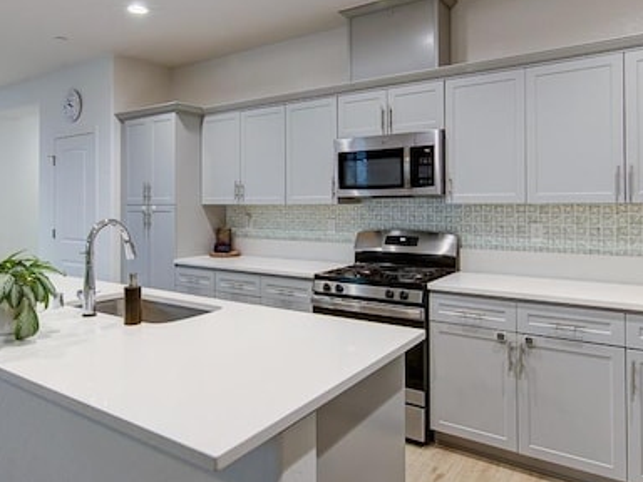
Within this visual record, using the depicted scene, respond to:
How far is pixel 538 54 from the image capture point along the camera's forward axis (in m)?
2.85

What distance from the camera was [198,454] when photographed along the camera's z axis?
952 mm

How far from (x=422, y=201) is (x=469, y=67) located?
0.96 meters

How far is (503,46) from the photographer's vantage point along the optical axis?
10.8 ft

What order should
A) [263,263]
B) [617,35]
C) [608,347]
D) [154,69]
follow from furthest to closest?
[154,69]
[263,263]
[617,35]
[608,347]

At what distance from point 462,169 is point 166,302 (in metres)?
1.92

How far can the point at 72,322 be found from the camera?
6.38 ft

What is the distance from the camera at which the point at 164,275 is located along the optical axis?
4233 mm

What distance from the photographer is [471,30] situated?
339cm

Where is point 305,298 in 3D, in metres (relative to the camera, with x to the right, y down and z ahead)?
(-0.11, 0.38, 3.47)

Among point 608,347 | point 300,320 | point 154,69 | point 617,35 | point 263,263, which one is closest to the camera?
point 300,320

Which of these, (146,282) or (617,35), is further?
(146,282)

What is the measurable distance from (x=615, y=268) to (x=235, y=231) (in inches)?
116

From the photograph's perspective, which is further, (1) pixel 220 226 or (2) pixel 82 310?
(1) pixel 220 226

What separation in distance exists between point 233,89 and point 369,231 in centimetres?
190

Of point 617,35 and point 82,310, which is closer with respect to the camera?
point 82,310

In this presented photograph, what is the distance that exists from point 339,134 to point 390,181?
0.55 metres

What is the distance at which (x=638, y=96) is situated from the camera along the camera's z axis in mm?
2654

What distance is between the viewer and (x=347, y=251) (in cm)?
399

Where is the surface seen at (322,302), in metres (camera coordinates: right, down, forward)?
(0.00, 0.38, 3.27)

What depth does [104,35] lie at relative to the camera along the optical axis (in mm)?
3951

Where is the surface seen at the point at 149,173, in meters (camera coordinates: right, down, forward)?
(-1.49, -0.59, 4.31)

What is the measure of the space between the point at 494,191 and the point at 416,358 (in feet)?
3.55
